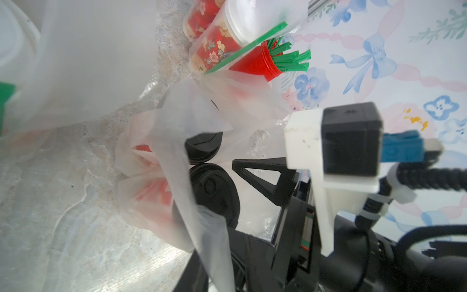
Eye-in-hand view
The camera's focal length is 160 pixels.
The sideways correction needed to align the end effector with the green straw seen at (282,24) is 9.1 cm to the right.
The approach depth from the fingertips to the green straw seen at (282,24) is about 27.7 cm.
Aiming the end effector at the green straw seen at (282,24) requires, in the camera image, a move up.
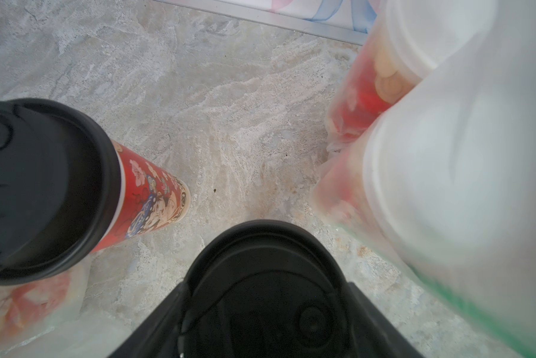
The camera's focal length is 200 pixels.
The sideways correction needed to align the end effector with the black lid seen at (57,159) is 10.0 cm to the left.
The approach depth from the fingertips to the black lid seen at (57,159) is about 2.4 cm.
Aiming the end effector at the black lid seen at (57,159) requires, in the camera image, a move up.
